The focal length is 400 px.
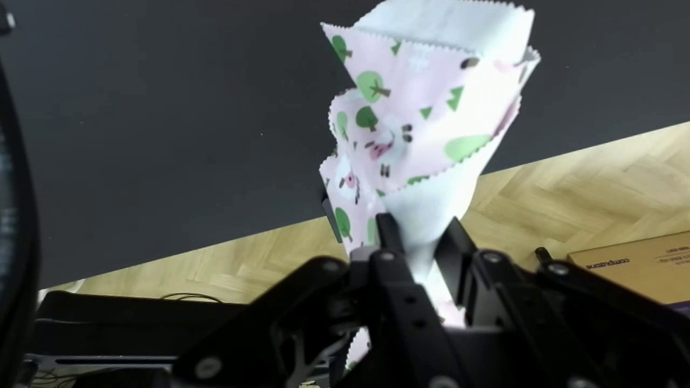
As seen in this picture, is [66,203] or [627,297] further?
[66,203]

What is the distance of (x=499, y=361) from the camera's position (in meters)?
0.087

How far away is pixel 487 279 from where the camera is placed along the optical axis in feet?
0.378

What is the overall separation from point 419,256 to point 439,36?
84 mm

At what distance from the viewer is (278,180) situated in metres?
0.438

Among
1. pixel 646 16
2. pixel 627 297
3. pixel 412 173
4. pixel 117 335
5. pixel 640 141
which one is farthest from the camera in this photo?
pixel 640 141

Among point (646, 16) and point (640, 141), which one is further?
point (640, 141)

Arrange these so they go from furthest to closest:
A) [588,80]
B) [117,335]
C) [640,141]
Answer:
[640,141]
[588,80]
[117,335]

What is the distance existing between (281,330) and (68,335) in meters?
0.274

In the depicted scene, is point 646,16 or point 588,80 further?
point 588,80

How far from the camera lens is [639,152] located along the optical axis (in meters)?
1.420

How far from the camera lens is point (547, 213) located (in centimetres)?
159.2

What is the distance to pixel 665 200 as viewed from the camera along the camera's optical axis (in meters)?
1.582

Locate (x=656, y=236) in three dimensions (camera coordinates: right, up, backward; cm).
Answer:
(134.4, -17.8, -172.4)

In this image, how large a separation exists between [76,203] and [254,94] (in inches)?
9.74

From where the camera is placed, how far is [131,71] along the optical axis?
349 mm

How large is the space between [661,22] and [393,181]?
361 millimetres

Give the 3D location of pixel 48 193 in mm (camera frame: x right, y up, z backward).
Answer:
(-322, 3, -428)

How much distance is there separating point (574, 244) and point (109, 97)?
72.68 inches

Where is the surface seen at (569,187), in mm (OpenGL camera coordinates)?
(844, 33, -1503)

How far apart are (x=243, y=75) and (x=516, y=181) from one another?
4.358 ft

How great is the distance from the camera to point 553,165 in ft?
4.702

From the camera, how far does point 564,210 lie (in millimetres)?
1584
